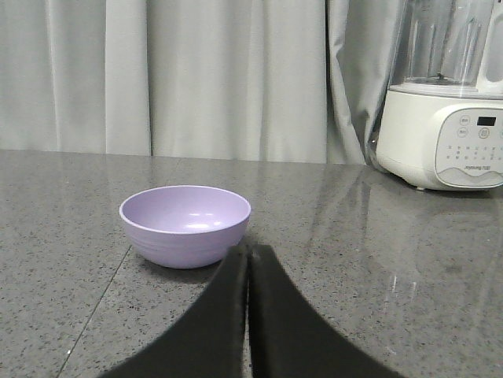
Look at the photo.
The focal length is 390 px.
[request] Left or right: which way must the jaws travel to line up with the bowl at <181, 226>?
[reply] left
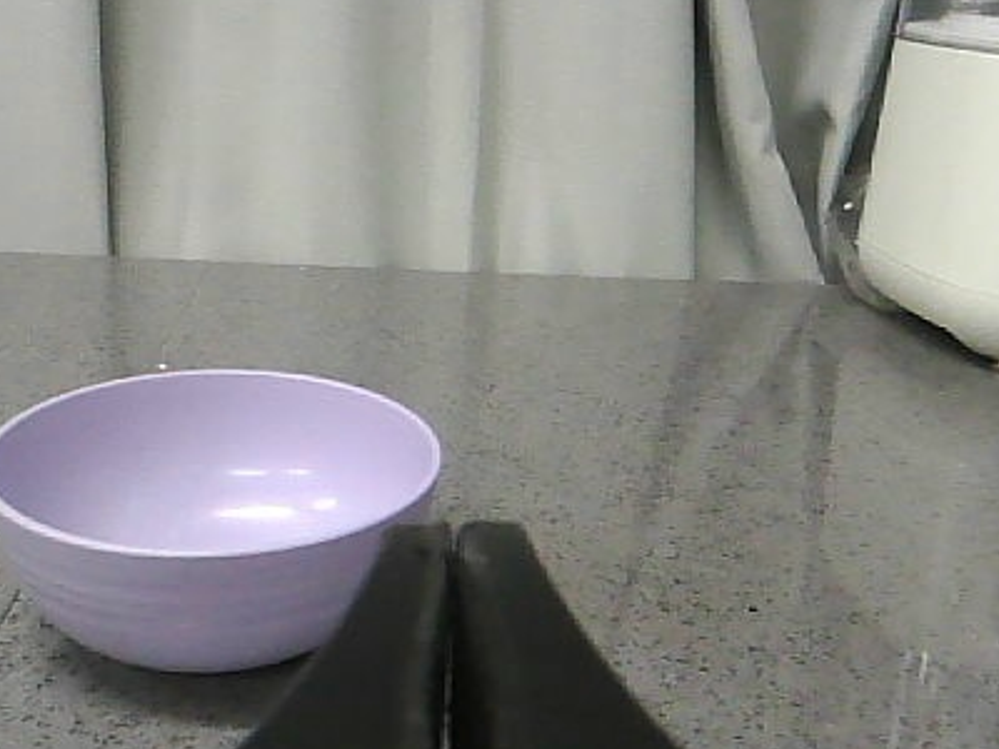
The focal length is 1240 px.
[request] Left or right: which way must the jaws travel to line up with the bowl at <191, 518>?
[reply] left
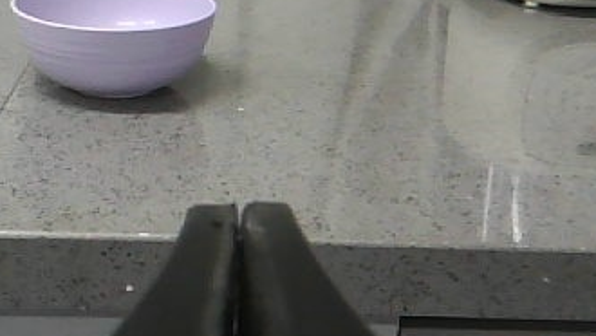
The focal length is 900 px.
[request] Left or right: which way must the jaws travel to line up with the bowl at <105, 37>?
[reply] left
